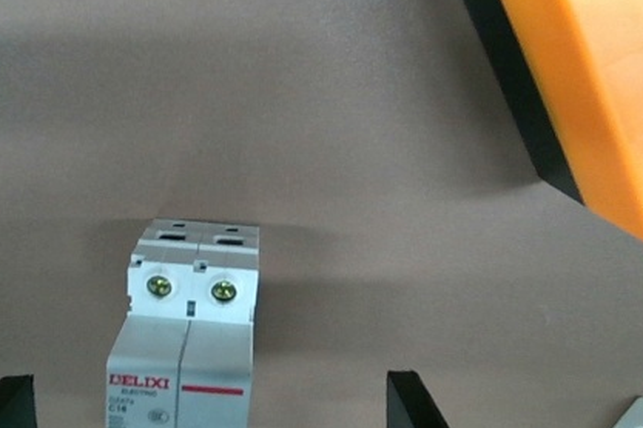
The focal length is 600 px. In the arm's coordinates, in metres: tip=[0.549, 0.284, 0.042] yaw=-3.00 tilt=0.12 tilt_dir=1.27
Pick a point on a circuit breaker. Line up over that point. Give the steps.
Circuit breaker: at (187, 397)
Spot straight below the gripper: (211, 384)
Gap right in the picture ≈ -0.004 m
Gap up in the picture ≈ 0.008 m, ignoring height (the point only appears below the landing spot because of the viewpoint)
Picture right, in the arm's axes = (cos(yaw), sin(yaw)) = (cos(-3.00), sin(-3.00)) = (-0.990, -0.141)
Picture up, in the arm's axes = (-sin(yaw), cos(yaw)) = (0.141, -0.990)
Move = gap right · picture right + gap up · picture up = -0.004 · (-0.990, -0.141) + 0.008 · (0.141, -0.990) = (0.005, -0.007) m
Goal = tip + move = (0.549, 0.284) + (0.005, -0.007) = (0.554, 0.277) m
Length of the move = √(0.005² + (-0.007)²) = 0.009 m
Lined up before the move (within 0.02 m)? 0.009 < 0.02, so yes
